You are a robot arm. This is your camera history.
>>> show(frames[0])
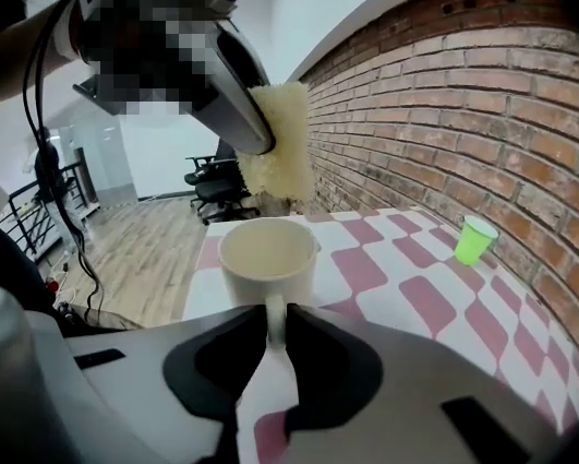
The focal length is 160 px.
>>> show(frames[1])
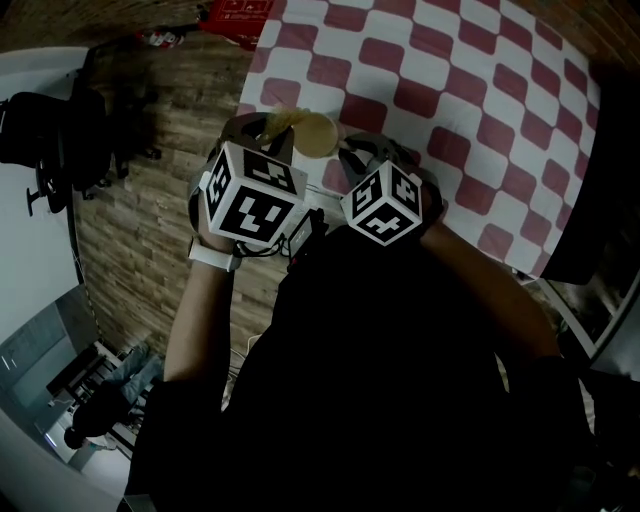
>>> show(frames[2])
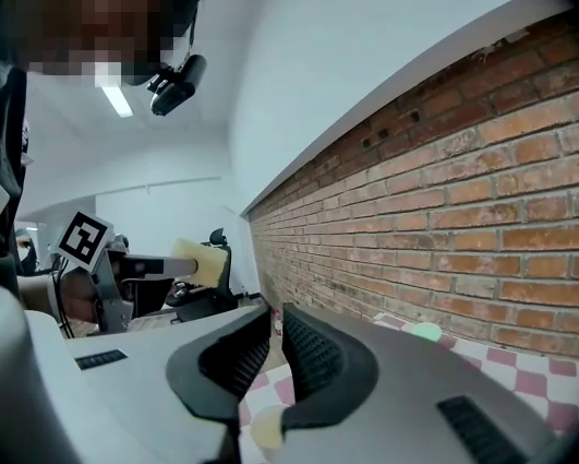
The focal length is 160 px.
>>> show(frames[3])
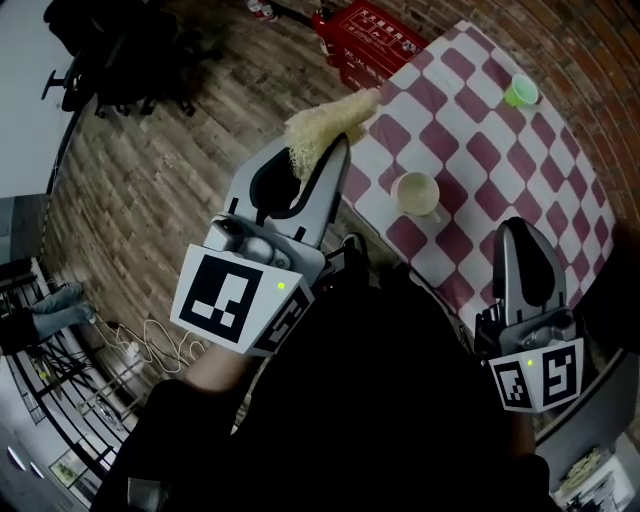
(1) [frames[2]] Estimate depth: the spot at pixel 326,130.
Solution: The distance from the camera to the spot at pixel 326,130 is 51.4 cm.
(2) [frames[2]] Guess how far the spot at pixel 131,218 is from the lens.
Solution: The image puts the spot at pixel 131,218 at a depth of 197.0 cm.
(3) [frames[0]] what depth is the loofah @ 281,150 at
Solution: The loofah @ 281,150 lies at roughly 11.1 cm from the camera.
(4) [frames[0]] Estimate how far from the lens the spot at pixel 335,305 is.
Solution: The image puts the spot at pixel 335,305 at a depth of 18.8 cm.
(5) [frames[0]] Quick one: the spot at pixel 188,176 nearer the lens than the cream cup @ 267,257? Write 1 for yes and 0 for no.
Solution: 0
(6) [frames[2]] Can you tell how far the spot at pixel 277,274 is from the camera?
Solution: From the lens, the spot at pixel 277,274 is about 170.8 cm away.
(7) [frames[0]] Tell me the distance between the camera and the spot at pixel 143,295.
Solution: Looking through the camera, the spot at pixel 143,295 is about 88.9 cm away.
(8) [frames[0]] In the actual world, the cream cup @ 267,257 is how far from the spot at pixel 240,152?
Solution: The distance separating the cream cup @ 267,257 and the spot at pixel 240,152 is roughly 10.4 cm.
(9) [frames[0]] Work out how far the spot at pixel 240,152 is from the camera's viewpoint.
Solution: From the lens, the spot at pixel 240,152 is about 11.8 cm away.
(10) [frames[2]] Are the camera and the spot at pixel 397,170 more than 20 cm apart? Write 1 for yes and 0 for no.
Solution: 1
